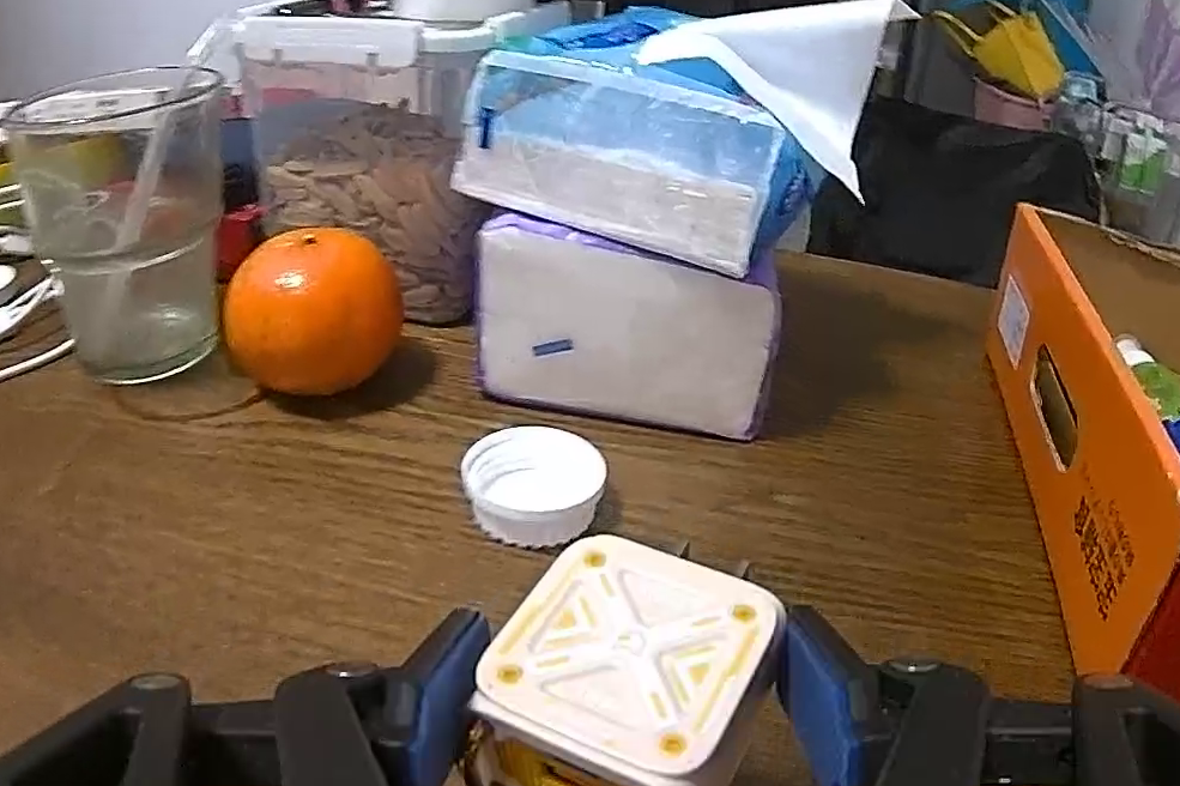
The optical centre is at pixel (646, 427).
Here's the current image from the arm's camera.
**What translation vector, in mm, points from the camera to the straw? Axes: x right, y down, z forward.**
[-172, -81, 275]

